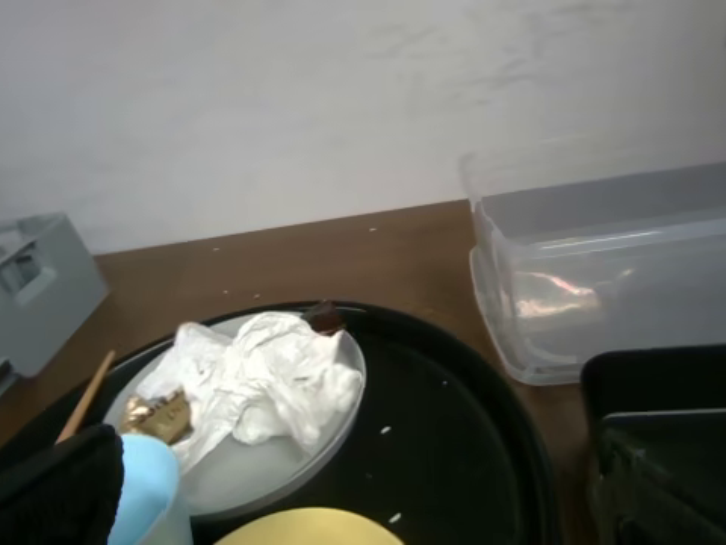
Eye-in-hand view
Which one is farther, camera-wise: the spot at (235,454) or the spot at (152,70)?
the spot at (152,70)

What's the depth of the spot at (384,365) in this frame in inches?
about 14.5 in

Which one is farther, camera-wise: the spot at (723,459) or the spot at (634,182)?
the spot at (634,182)

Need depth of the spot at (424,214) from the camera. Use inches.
about 23.5 in

